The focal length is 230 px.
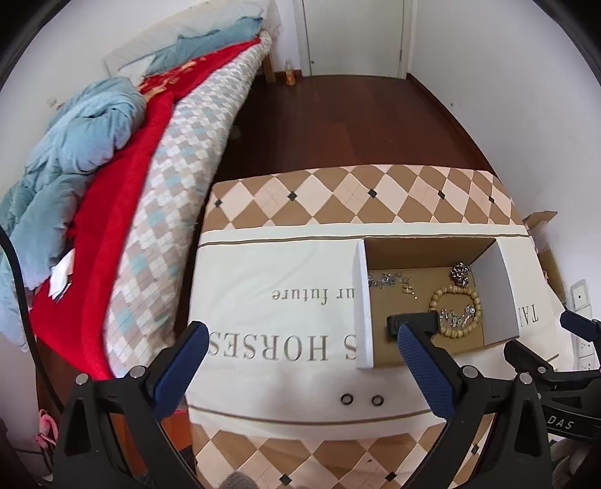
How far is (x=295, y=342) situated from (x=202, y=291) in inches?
5.51

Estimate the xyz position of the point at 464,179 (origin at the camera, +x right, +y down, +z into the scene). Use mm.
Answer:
(298, -138, 329)

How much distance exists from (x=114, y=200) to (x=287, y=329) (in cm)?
39.3

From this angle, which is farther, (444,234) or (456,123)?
(456,123)

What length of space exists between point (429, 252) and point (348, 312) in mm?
116

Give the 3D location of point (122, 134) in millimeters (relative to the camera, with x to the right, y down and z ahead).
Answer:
(-432, -290, 370)

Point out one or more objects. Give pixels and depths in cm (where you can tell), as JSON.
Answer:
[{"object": "bed", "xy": [124, 151], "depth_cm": 40.5}, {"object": "wooden bead bracelet", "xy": [455, 289]}]

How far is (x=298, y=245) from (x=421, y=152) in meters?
1.072

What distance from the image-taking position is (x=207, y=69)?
2.123 feet

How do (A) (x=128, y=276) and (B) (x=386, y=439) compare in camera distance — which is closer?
(B) (x=386, y=439)

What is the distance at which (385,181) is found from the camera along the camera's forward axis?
1.101ft

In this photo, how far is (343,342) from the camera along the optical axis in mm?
240

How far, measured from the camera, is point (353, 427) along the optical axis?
0.193 meters

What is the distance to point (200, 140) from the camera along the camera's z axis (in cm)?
45.5

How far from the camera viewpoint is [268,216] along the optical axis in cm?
32.5

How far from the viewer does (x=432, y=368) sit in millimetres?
72

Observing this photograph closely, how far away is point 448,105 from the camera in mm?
1061

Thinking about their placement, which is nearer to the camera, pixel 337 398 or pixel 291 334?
pixel 337 398
